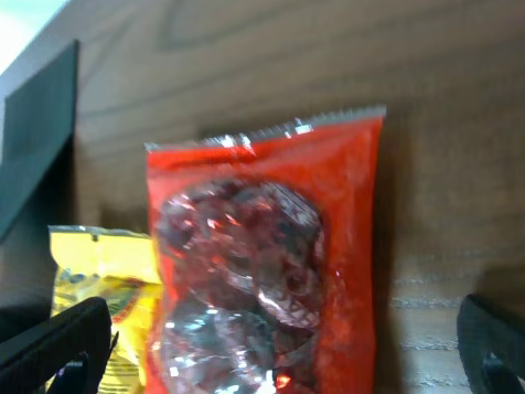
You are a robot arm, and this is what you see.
How far left or right of the fingertips is the yellow snack packet at (104,257)?
Answer: 9.6 centimeters left.
How much reach is still needed along the approach axis to get level with the yellow snack packet at (104,257)?
Answer: Approx. 8.9 centimeters.
